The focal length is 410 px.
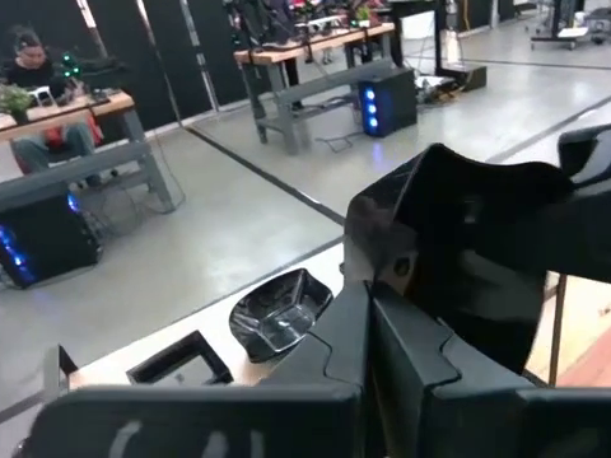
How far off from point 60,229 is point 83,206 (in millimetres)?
449

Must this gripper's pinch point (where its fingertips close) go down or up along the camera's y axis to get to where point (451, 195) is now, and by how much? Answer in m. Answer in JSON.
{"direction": "up", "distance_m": 0.031}

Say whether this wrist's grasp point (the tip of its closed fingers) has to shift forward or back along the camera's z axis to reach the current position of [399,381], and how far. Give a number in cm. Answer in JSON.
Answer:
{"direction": "back", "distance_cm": 3.5}

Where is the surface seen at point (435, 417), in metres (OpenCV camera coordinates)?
(0.018, 0.027, 0.057)

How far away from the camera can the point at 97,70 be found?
2939 millimetres

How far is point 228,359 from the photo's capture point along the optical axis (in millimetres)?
335

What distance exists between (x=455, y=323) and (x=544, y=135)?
135.50 inches

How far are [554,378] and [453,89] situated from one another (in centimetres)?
428.1

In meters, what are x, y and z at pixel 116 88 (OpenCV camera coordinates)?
(-1.303, -0.974, 2.946)

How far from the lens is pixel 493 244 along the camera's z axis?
0.135 meters

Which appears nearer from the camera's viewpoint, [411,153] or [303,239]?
[303,239]

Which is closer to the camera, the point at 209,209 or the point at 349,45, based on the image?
the point at 209,209

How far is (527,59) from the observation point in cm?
484.0

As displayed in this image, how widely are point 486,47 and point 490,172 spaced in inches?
232.91

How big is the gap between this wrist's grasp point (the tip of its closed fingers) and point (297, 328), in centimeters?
24.6

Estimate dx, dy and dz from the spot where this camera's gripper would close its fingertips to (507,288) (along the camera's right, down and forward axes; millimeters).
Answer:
(51, 0, 27)

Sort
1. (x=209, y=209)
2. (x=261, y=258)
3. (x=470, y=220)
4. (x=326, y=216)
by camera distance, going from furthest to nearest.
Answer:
(x=209, y=209), (x=326, y=216), (x=261, y=258), (x=470, y=220)

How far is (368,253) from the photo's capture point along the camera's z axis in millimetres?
120

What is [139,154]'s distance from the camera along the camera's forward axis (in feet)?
9.691

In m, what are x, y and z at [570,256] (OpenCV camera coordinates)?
(0.089, 0.009, 0.131)

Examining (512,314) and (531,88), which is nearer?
(512,314)

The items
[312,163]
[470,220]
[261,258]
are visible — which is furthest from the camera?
[312,163]

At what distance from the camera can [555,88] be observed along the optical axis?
384.8 cm

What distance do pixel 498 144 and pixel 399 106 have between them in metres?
0.904

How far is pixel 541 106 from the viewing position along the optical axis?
352.2 cm

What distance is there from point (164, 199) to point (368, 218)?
10.306 feet

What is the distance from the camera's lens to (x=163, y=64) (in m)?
4.467
